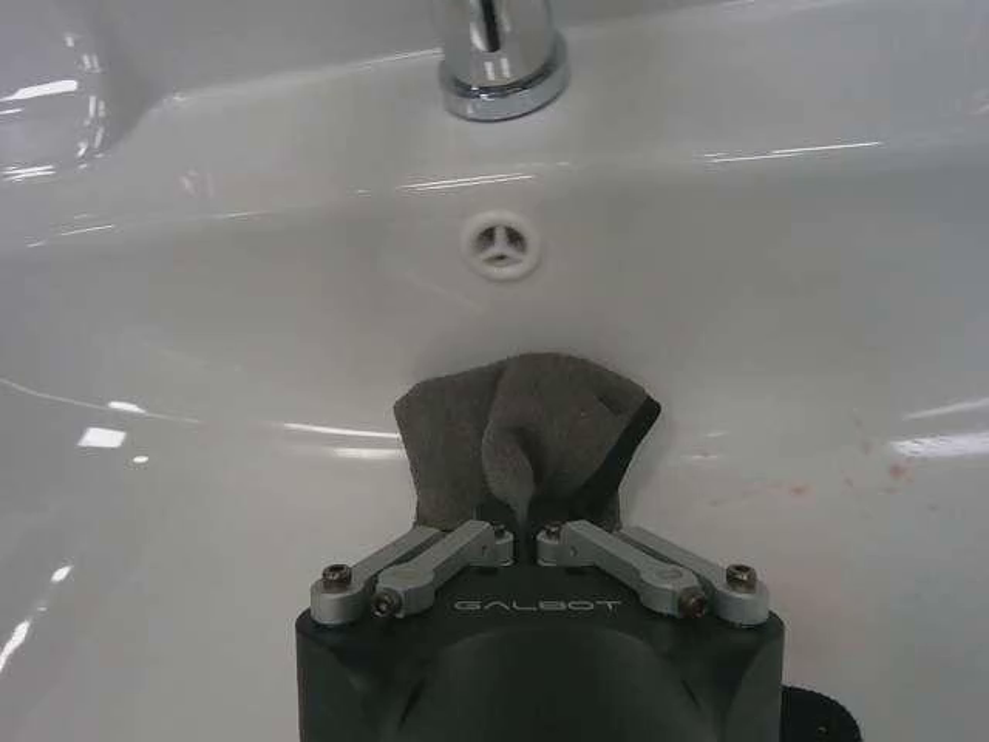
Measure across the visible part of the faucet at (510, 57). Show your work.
Real size ≈ 4.6 cm
Edges: (441, 62), (566, 54)
Apparent size = sqrt((566 - 441)^2 + (62 - 54)^2) = 125 px
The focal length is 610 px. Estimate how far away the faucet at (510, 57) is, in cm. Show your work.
Distance from the camera = focal length * real size / apparent size = 610 * 4.6 / 125 = 22.4 cm
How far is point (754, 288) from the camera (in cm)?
20.8
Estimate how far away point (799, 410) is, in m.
0.23
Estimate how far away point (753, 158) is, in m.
0.19
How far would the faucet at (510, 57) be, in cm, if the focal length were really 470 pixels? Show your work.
Distance from the camera = focal length * real size / apparent size = 470 * 4.6 / 125 = 17.3 cm
